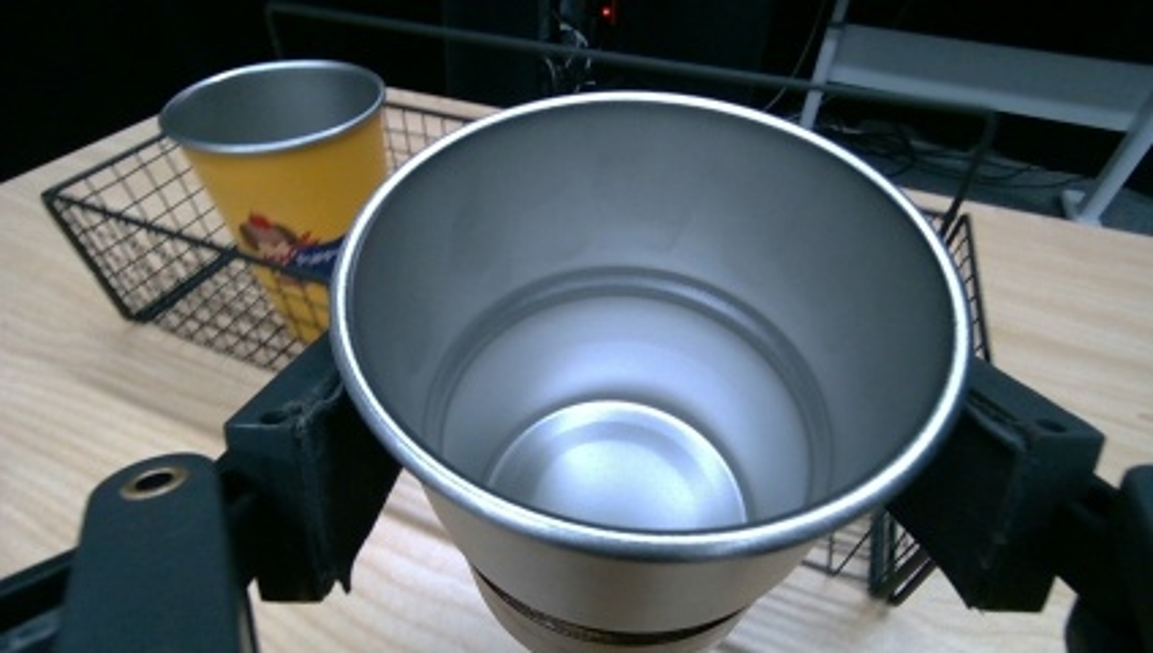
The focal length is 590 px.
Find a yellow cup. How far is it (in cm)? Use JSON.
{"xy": [273, 126], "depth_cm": 27.5}
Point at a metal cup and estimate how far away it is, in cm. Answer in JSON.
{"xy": [651, 322], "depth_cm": 11.4}
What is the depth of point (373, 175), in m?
0.248
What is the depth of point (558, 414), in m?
0.123
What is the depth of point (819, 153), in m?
0.085
